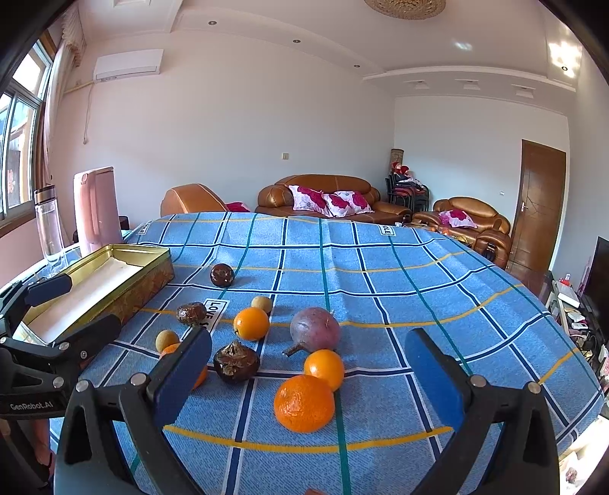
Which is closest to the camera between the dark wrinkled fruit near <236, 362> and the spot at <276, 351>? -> dark wrinkled fruit near <236, 362>
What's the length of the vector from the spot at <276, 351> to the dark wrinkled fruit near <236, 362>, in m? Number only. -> 0.06
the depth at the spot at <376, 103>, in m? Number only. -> 3.47
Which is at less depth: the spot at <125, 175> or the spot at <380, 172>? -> spot at <125, 175>
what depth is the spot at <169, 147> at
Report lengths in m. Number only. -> 1.98
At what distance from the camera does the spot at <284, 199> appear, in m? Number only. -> 2.62
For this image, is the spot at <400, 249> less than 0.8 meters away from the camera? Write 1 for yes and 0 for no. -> 1
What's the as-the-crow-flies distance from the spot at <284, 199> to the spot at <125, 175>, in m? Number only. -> 1.85
